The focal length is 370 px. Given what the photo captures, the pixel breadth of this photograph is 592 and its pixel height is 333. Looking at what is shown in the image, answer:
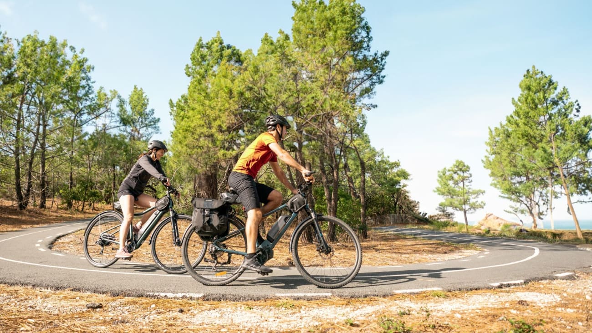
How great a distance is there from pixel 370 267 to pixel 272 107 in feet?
25.7

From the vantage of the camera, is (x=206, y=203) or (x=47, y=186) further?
(x=47, y=186)

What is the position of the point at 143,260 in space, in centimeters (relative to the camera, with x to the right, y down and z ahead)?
(-297, 183, 719)

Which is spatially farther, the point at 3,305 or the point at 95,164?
the point at 95,164

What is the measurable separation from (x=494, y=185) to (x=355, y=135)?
37411 millimetres

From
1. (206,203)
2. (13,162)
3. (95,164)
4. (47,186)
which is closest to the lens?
(206,203)

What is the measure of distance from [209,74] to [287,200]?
13537 mm

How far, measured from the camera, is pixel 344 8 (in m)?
13.3

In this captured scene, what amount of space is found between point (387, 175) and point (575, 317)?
39.0 metres

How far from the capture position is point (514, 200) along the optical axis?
47.0m

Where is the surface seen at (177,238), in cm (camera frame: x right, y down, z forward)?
(-175, 107, 546)

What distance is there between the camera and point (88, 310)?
3.49 m

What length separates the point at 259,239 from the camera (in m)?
4.83

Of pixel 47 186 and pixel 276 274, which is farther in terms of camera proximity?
pixel 47 186

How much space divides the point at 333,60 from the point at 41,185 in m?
26.3

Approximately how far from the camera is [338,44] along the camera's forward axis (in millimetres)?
12711

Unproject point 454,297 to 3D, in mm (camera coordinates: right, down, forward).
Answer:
(1763, 1457, 4113)

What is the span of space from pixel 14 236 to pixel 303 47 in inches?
464

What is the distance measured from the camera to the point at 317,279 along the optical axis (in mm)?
4637

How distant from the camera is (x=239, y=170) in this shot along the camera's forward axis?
188 inches

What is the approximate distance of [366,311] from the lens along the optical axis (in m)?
3.48

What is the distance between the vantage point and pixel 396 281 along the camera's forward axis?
4.98 meters

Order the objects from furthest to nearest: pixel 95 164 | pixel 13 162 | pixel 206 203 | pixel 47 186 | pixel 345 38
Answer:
pixel 95 164 > pixel 47 186 > pixel 13 162 > pixel 345 38 > pixel 206 203
